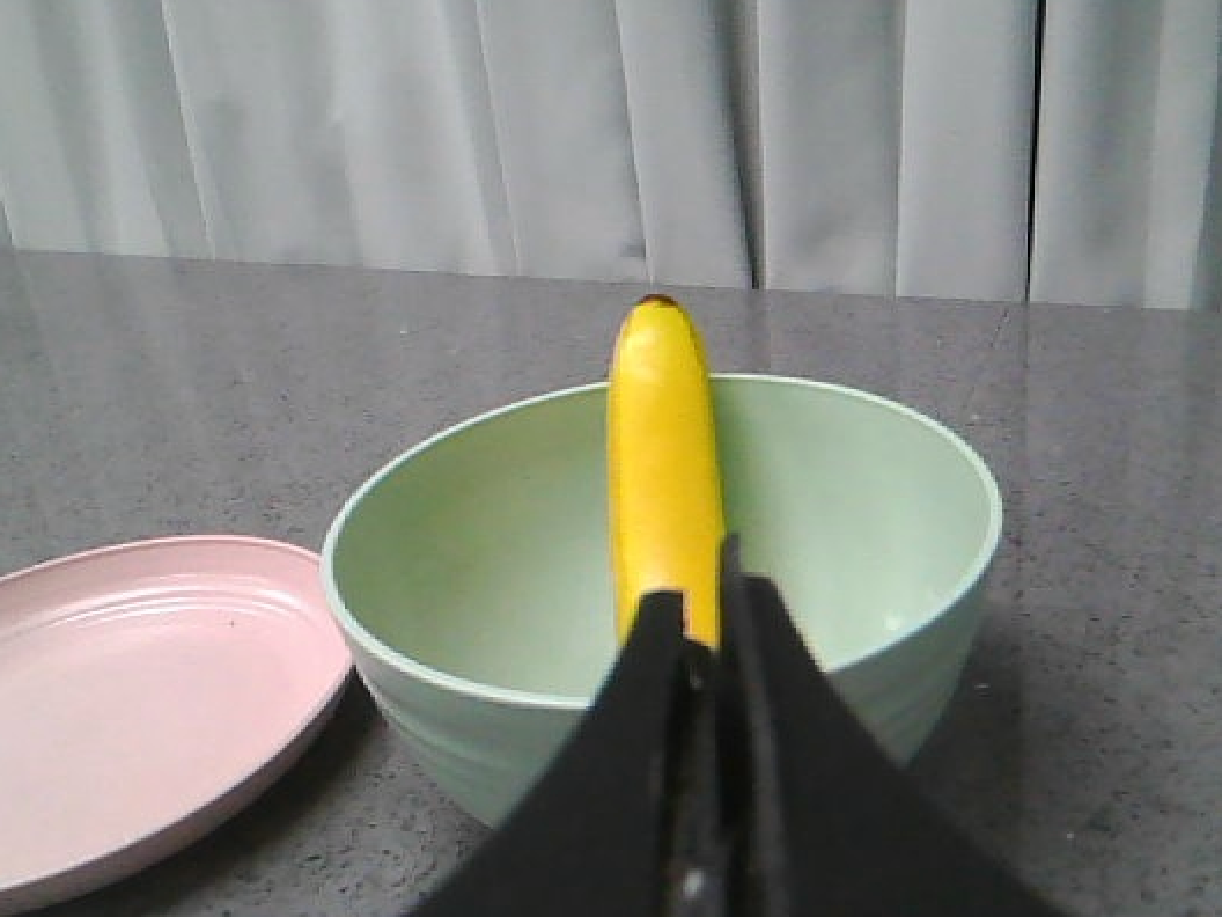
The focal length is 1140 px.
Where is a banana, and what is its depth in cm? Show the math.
Position in the image: (663, 468)
Opposite edges: (610, 474), (721, 471)
Size in pixels = sqrt((721 - 610)**2 + (474 - 471)**2) = 111 px
True size ~ 3.9 cm
Distance = focal length * true size / size in pixels = 1140 * 3.9 / 111 = 40.1 cm
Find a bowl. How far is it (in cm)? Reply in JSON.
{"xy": [466, 573], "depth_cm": 40.1}
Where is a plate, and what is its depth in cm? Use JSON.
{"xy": [119, 688], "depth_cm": 43.3}
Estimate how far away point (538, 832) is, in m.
0.073
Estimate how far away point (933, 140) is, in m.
0.772
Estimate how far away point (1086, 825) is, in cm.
34.5
